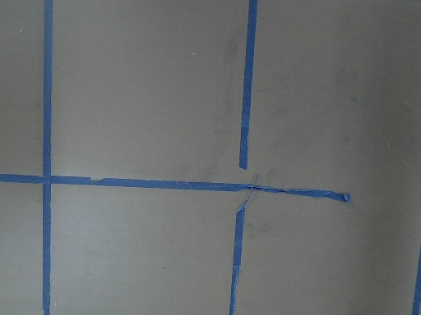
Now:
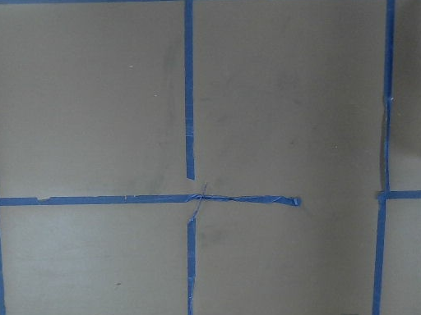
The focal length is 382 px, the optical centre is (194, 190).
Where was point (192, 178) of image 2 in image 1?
[245, 168]
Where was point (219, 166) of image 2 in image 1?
[272, 158]
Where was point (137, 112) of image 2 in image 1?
[196, 100]
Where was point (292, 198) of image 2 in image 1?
[341, 194]
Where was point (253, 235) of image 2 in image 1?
[300, 228]
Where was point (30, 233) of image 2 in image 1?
[81, 212]
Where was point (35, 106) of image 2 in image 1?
[96, 87]
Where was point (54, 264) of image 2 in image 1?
[102, 245]
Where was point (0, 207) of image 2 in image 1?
[53, 185]
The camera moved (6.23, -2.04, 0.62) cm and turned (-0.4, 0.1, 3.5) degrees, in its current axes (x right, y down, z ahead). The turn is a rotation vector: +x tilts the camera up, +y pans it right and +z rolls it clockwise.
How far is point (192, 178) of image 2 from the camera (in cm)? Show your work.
Same point in image 1: (245, 168)
Lens distortion: small
Corrected for the turn = (245, 168) rotated by (0.4, -0.1, -3.5) degrees = (243, 162)
Shift in x = 243 − 192 = 51 px
Pixels from centre = 243 − 194 = 49 px
Depth = (focal length × move right − pixels from centre × move ahead) ÷ shift = (382 × 6.23 − 49 × 0.62) ÷ 51 = (2379.86 − 30.38) ÷ 51 = 2349.48 ÷ 51 = 46.1 cm
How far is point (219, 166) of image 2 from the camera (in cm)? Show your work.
Same point in image 1: (272, 158)
Lens distortion: small
Corrected for the turn = (272, 158) rotated by (0.4, -0.1, -3.5) degrees = (269, 151)
Shift in x = 269 − 219 = 50 px
Pixels from centre = 269 − 194 = 75 px
Depth = (focal length × move right − pixels from centre × move ahead) ÷ shift = (382 × 6.23 − 75 × 0.62) ÷ 50 = (2379.86 − 46.5) ÷ 50 = 2333.36 ÷ 50 = 46.7 cm
